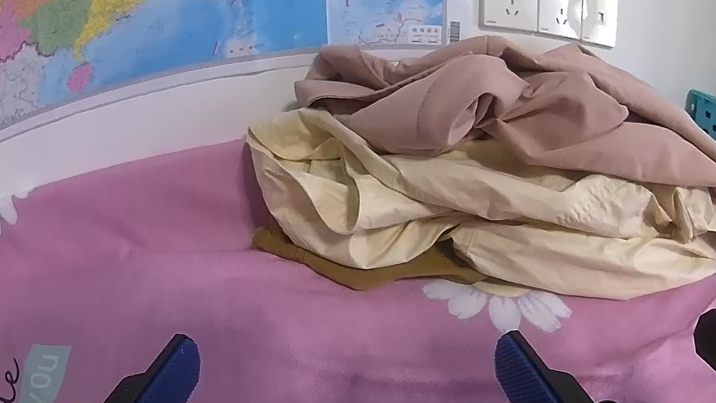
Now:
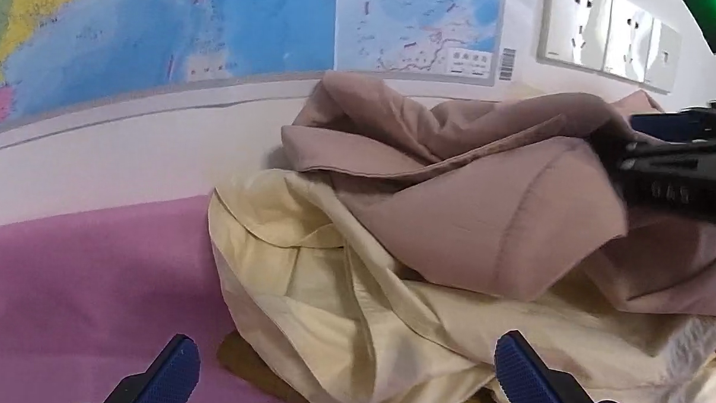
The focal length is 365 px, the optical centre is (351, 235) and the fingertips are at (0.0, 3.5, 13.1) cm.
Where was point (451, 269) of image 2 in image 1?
[395, 134]
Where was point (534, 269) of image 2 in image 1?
[441, 120]
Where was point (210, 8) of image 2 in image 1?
[242, 7]
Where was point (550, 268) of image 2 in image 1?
[450, 116]
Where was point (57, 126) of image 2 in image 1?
[129, 93]
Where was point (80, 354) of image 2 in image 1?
[139, 265]
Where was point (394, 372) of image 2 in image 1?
[372, 205]
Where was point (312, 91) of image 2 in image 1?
[314, 60]
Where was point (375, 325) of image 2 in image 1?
[360, 181]
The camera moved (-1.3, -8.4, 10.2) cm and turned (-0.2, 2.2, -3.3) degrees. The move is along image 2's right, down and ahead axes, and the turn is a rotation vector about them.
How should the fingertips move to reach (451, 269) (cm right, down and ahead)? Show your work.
Match in image 1: (395, 134)
Lens distortion: small
With the camera's turn undone = (395, 134) rotated by (0.2, -2.2, 3.3) degrees = (387, 135)
Shift in y = 135 - 269 = -134 px
Pixels from centre = 135 - 235 = -100 px
Depth = (focal length × move down - pixels from centre × move ahead) / shift = (365 × (-8.4) - (-100) × 10.2) / (-134) = (-3066 - (-1020)) / (-134) = -2046 / (-134) = 15.3 cm
Right of the camera = (x - centre x) × depth / focal length = (451 - 351) × 15.3 / 365 = 4.2 cm
Down from the camera = (y - centre y) × depth / focal length = (269 - 235) × 15.3 / 365 = 1.4 cm
From the fingertips = (right, down, depth) - fingertips = (4.2, 1.4, 15.3) - (0.0, 3.5, 13.1) = (4.2, -2.1, 2.2) cm
Between the fingers? no
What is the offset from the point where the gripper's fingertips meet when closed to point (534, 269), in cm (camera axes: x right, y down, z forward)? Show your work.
Match in image 1: (441, 120)
Lens distortion: too large to triangulate
Depth ≈ 13.5 cm
Right of the camera ≈ 7.5 cm
Down from the camera ≈ 1.4 cm
From the fingertips = (right, down, depth) - fingertips = (7.5, 1.4, 13.5) - (0.0, 3.5, 13.1) = (7.5, -2.1, 0.4) cm
Between the fingers? no
